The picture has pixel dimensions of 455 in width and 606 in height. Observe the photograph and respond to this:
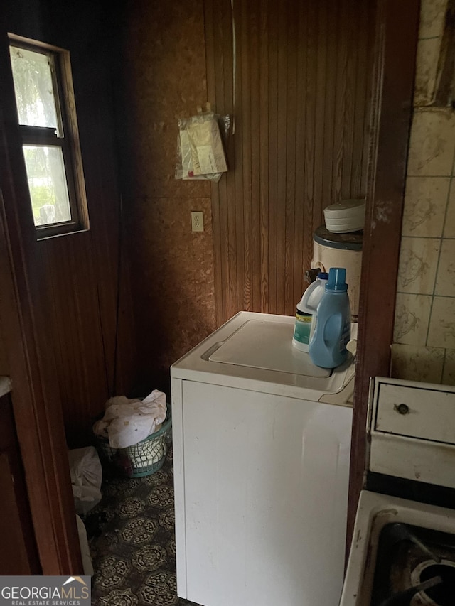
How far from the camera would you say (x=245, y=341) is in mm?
1490

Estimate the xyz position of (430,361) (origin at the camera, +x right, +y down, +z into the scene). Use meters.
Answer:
(0.38, 0.11, 0.81)

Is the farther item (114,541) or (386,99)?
(114,541)

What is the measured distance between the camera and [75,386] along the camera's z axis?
2.17 meters

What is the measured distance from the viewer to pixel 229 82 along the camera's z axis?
206 cm

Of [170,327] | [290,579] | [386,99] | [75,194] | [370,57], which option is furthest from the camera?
[170,327]

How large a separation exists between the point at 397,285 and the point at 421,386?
0.61 ft

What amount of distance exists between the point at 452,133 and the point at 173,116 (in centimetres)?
180

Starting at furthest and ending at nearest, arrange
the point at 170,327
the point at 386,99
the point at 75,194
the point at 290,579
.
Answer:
the point at 170,327, the point at 75,194, the point at 290,579, the point at 386,99

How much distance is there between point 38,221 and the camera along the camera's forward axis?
6.55 feet

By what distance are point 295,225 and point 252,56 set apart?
0.79 meters

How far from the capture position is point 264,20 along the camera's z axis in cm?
193

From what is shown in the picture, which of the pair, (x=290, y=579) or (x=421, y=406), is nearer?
(x=421, y=406)

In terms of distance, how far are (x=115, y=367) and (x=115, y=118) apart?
54.5 inches

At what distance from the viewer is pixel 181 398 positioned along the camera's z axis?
1.29m

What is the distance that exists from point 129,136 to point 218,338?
4.64 ft

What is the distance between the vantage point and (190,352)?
1.40m

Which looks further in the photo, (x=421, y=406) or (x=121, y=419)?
(x=121, y=419)

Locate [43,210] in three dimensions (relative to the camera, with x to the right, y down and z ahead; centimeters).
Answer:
(-86, -43, 202)

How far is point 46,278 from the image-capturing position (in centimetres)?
196

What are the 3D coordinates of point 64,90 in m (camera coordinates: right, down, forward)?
(-0.77, -1.00, 2.04)

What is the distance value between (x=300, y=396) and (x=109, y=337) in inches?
61.0

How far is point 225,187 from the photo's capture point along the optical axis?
2.20 m
